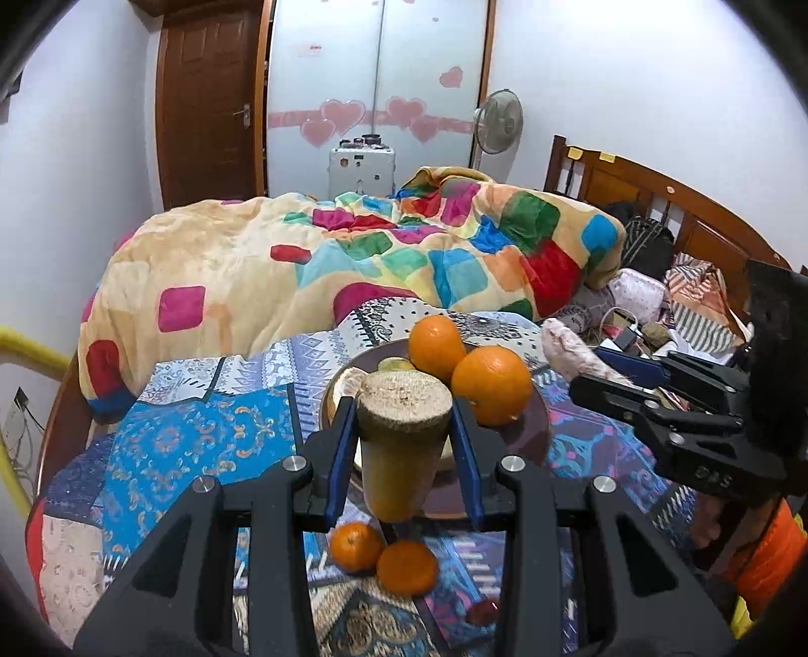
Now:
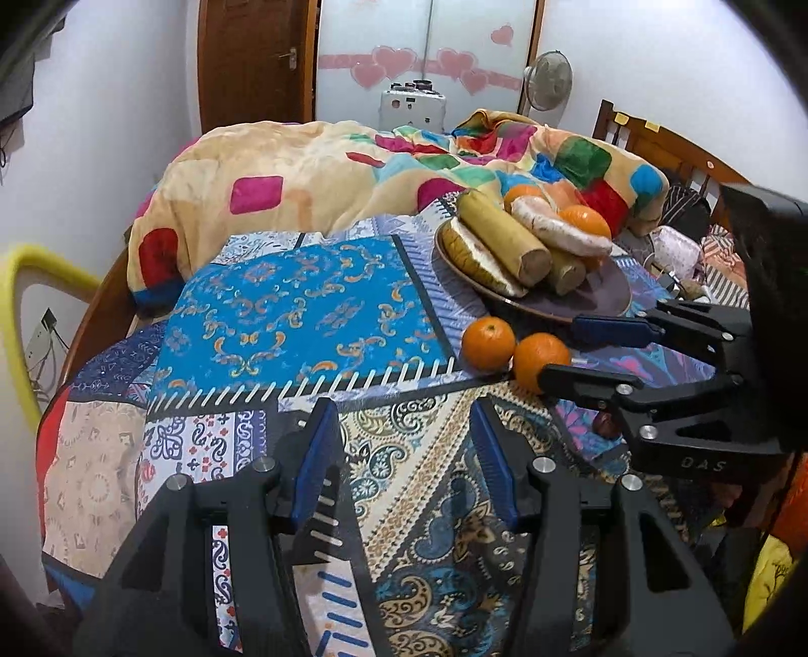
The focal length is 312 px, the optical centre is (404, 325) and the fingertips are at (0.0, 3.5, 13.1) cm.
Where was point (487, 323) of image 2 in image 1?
[347, 535]
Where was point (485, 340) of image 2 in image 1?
[344, 553]
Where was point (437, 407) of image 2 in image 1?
[310, 596]
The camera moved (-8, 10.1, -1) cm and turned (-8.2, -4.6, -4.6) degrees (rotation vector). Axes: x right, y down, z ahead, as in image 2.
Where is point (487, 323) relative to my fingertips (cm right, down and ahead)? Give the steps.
Same point in image 1: (347, 535)
Lens distortion: too large to triangulate
Depth by eye ≈ 18.3 cm
Right of the camera = (x - centre x) * depth / focal length = (487 - 404) * 18.3 / 312 = 4.9 cm
Down from the camera = (y - centre y) * depth / focal length = (323 - 325) * 18.3 / 312 = -0.1 cm
Offset = (right, down, depth) - fingertips = (4.9, -0.1, 18.3) - (0.0, 3.5, 13.1) = (4.9, -3.6, 5.2) cm
Would the fingertips close on that exact spot? no
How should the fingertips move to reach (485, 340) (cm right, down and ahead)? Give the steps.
Same point in image 1: (344, 553)
Lens distortion: too large to triangulate
Depth by eye ≈ 17.5 cm
Right of the camera ≈ 4.7 cm
Down from the camera ≈ 0.8 cm
Offset = (right, down, depth) - fingertips = (4.7, 0.8, 17.5) - (0.0, 3.5, 13.1) = (4.7, -2.7, 4.4) cm
Would the fingertips close on that exact spot? no
